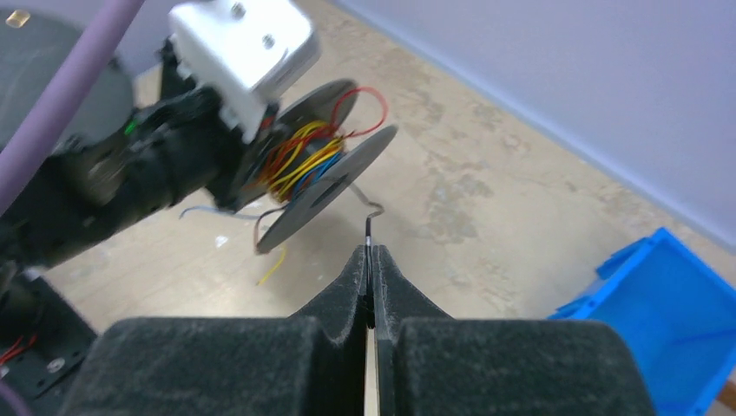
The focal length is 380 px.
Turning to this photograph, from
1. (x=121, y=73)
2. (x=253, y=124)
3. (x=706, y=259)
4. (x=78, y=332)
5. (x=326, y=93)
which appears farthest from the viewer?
(x=706, y=259)

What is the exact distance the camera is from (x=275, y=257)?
531 mm

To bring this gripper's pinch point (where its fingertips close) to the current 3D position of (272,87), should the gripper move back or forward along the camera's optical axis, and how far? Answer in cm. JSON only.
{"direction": "forward", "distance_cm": 3.6}

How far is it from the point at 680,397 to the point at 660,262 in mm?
174

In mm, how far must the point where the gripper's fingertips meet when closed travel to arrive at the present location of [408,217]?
439

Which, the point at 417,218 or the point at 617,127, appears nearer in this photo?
the point at 417,218

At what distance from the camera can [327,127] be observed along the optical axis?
0.388 meters

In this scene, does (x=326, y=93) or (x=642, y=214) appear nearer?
(x=326, y=93)

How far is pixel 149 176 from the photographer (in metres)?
0.198

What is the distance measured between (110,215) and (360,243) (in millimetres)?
389

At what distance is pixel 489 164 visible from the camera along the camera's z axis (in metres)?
0.652

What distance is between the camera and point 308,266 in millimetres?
531

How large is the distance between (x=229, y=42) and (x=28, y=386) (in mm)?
485

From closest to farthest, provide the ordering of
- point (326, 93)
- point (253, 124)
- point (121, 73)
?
point (121, 73)
point (253, 124)
point (326, 93)

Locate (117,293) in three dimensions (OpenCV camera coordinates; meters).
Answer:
(-0.335, 0.103, 0.484)

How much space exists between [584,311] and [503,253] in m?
0.162

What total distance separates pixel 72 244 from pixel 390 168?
488 millimetres

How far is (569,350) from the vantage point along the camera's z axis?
0.105 ft

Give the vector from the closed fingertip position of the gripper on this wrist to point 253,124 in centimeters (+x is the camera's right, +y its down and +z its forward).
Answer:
(-6.6, -6.5, 5.9)

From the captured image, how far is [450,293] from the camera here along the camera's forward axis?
536 millimetres

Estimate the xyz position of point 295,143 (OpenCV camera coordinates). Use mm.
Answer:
(-77, -69, 366)

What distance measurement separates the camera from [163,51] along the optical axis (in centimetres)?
21.8

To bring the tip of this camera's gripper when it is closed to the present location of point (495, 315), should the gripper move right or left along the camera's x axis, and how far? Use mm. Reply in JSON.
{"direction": "right", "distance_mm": 170}

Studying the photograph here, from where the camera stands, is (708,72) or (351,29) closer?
(708,72)

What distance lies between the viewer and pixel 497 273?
0.559 m

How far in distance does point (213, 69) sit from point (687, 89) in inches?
25.59

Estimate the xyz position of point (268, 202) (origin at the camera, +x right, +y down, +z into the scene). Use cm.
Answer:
(-16.1, -1.8, 57.0)
